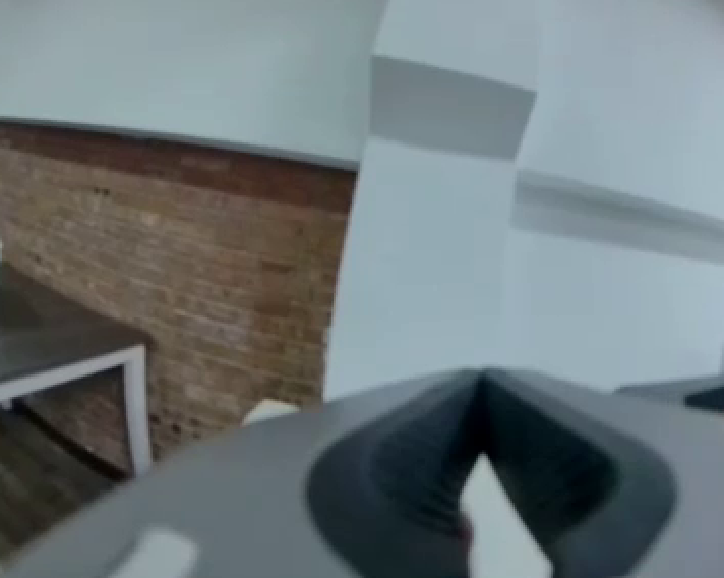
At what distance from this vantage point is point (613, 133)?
0.650 metres

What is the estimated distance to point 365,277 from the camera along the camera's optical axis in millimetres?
770

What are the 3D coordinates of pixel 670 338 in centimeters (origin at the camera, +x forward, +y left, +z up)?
(79.9, -112.2, -27.1)

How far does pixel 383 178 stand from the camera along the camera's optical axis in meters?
0.745

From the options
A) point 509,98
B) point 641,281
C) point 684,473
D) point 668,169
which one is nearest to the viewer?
point 684,473

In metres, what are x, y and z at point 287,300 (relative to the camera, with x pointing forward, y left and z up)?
(1.011, 0.229, -0.037)

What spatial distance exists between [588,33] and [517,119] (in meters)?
0.625

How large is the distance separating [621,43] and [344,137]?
108.8 cm

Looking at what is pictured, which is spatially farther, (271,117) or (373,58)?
(271,117)

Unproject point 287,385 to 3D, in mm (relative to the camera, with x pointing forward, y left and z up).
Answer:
(1033, 239, -304)

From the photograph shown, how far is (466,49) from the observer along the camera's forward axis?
21.21 inches

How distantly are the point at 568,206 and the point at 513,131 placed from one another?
404 mm

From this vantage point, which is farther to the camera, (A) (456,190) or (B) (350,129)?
(B) (350,129)

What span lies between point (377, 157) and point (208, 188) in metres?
0.631

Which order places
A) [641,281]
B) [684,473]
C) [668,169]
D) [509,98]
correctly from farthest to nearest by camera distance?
[641,281] → [668,169] → [509,98] → [684,473]

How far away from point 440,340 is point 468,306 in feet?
0.362

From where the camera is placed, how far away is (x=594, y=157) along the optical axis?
66.8cm

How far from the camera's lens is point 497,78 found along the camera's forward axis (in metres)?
0.533

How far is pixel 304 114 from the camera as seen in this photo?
82.4 centimetres

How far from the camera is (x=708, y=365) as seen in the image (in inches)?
30.40

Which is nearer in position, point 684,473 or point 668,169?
point 684,473

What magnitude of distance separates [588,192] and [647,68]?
61.7 centimetres

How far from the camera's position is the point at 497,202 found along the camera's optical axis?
2.300ft
